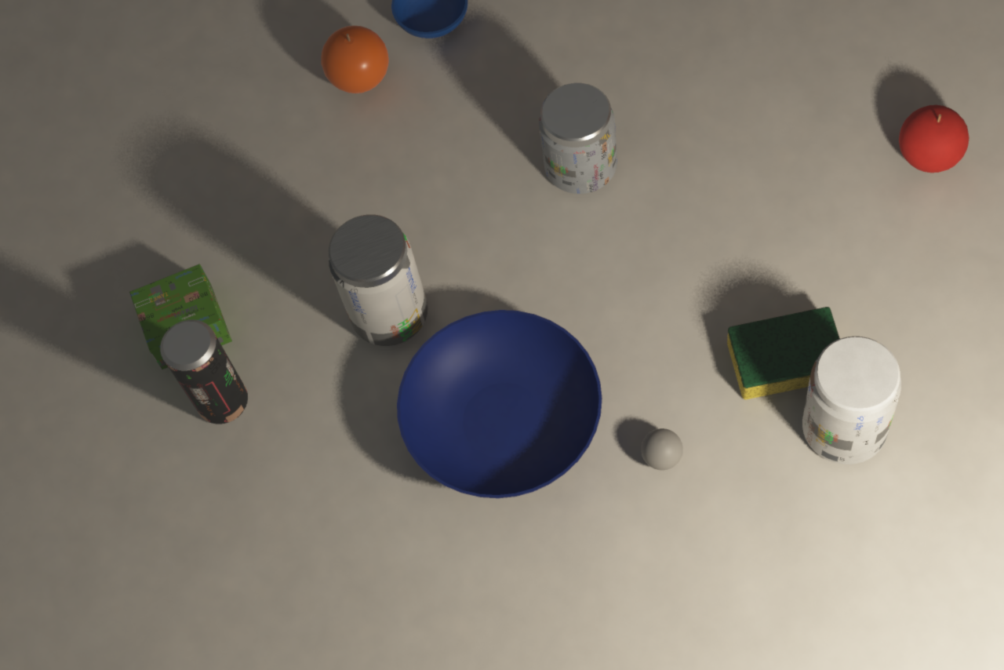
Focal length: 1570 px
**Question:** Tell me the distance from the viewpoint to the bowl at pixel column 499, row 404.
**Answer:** 1.55 metres

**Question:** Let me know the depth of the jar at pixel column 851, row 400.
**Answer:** 1.39 metres

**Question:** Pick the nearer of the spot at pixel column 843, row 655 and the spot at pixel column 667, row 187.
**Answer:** the spot at pixel column 843, row 655

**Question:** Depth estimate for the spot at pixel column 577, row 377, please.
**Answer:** 1.54 metres

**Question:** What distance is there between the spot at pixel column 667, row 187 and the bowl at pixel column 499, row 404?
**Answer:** 0.30 metres

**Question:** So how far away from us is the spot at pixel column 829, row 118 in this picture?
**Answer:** 1.67 metres

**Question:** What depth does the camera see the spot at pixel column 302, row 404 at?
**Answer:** 1.58 metres

